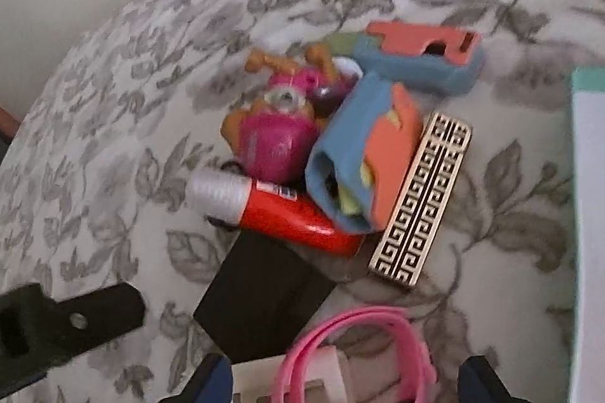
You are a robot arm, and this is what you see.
Prompt: Drag the gold patterned bar horizontally toward the nearest side edge of the frame. Which of its sides is at the back, right or left?
Response: left

Prompt: If you cut out the white cap at pixel (219,195) and the gold patterned bar and pasted them in a row reversing their left-to-right order, which would be leftmost, the gold patterned bar or the white cap at pixel (219,195)?
Response: the gold patterned bar

